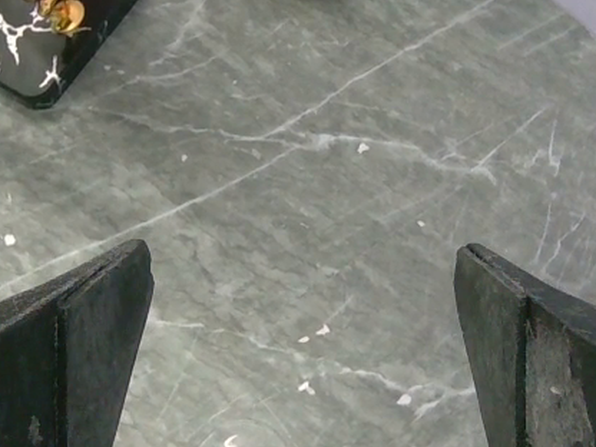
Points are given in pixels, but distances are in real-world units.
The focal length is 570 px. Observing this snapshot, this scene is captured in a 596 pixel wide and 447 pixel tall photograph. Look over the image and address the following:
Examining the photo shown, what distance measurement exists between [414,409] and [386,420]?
0.023m

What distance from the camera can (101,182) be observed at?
1.351 feet

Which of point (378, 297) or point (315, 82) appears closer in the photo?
point (378, 297)

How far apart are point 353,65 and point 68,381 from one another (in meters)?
0.408

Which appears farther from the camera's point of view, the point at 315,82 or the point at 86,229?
the point at 315,82

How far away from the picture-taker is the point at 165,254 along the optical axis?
0.409 metres

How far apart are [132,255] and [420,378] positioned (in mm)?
330

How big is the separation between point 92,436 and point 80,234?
1.020 feet

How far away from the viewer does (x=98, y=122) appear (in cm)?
42.1

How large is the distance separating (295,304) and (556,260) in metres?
0.221

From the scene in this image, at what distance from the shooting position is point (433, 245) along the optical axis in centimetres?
44.4

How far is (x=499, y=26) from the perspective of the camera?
50.0 cm

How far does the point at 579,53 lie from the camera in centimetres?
50.9

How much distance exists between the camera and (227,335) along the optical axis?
1.323 feet

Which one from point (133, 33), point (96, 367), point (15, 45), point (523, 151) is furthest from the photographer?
point (523, 151)

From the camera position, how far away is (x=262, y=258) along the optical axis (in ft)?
1.375

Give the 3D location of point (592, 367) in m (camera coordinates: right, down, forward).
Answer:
(0.042, 0.020, 0.079)

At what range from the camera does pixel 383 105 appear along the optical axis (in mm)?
463

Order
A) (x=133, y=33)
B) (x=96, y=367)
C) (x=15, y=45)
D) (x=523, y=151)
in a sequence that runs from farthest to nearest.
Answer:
1. (x=523, y=151)
2. (x=133, y=33)
3. (x=15, y=45)
4. (x=96, y=367)

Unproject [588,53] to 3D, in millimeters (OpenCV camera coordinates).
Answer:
(276, -161, 511)

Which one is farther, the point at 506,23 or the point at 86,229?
the point at 506,23

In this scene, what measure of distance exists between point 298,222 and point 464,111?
17.8cm

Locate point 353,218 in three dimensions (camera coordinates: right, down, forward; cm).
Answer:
(4.3, -0.4, 43.7)
